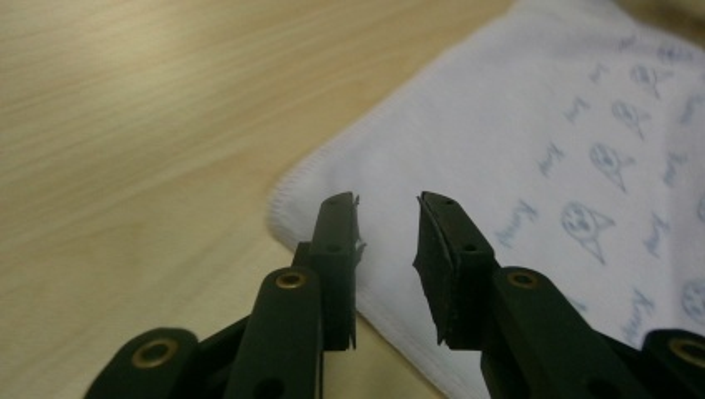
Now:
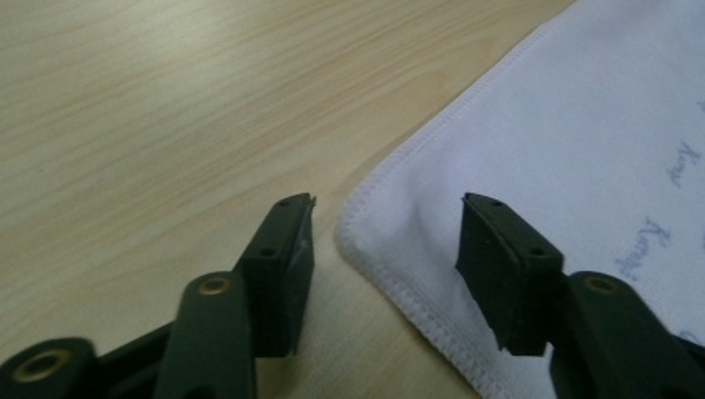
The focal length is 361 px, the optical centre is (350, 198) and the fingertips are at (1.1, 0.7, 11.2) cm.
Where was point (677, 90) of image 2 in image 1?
[552, 102]
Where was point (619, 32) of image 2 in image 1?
[509, 56]
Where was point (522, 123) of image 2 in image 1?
[428, 125]
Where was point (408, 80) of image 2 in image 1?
[334, 88]
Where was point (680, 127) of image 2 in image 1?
[550, 131]
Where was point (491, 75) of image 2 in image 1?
[403, 86]
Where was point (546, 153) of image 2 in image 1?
[445, 148]
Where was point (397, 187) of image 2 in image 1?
[319, 178]
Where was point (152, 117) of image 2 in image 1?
[105, 110]
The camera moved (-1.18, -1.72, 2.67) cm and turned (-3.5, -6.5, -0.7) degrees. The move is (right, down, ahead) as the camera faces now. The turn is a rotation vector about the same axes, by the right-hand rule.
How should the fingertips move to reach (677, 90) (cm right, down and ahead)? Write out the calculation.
Match in image 1: (552, 102)
Lens distortion: small
With the camera's turn undone = (552, 102) rotated by (3.5, 6.5, 0.7) degrees = (616, 73)
Disparity in x = 616 - 677 = -61 px
Pixels from centre = 616 - 350 = 266 px
Depth = (focal length * move right - pixels from centre * move ahead) / disparity = (361 * (-1.18) - 266 * 2.67) / (-61) = (-425.98 - 710.22) / (-61) = -1136.2 / (-61) = 18.6 cm
Right of the camera ≈ 17.0 cm
Down from the camera ≈ -5.7 cm
From the fingertips = (right, down, depth) - fingertips = (17.0, -5.7, 18.6) - (1.1, 0.7, 11.2) = (15.9, -6.4, 7.4) cm
Would the fingertips close on that exact spot? no
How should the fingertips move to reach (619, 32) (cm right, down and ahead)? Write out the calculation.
Match in image 1: (509, 56)
Lens distortion: small
With the camera's turn undone = (509, 56) rotated by (3.5, 6.5, 0.7) degrees = (568, 23)
Disparity in x = 568 - 619 = -51 px
Pixels from centre = 568 - 350 = 218 px
Depth = (focal length * move right - pixels from centre * move ahead) / disparity = (361 * (-1.18) - 218 * 2.67) / (-51) = (-425.98 - 582.06) / (-51) = -1008.04 / (-51) = 19.8 cm
Right of the camera ≈ 14.9 cm
Down from the camera ≈ -9.2 cm
From the fingertips = (right, down, depth) - fingertips = (14.9, -9.2, 19.8) - (1.1, 0.7, 11.2) = (13.8, -9.9, 8.6) cm
Would the fingertips close on that exact spot? no
